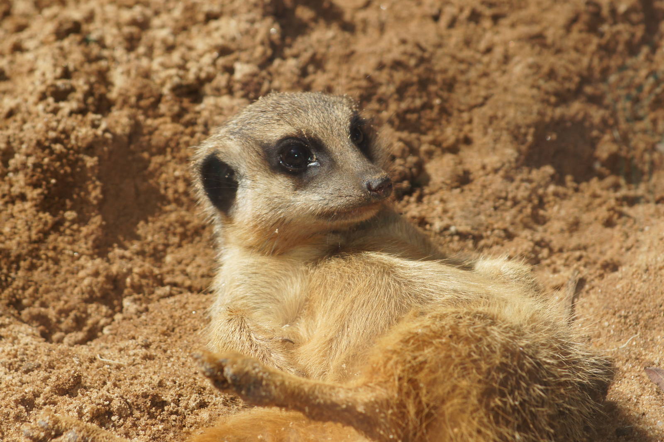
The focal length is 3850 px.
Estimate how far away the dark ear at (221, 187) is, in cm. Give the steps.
Edge pixels: (219, 158), (219, 210)
Actual size ≈ 1.9 cm
Size in the image = 210 - 158 = 52 px
Depth = focal length · actual size / size in the image = 3850 · 1.9 / 52 = 140.7 cm
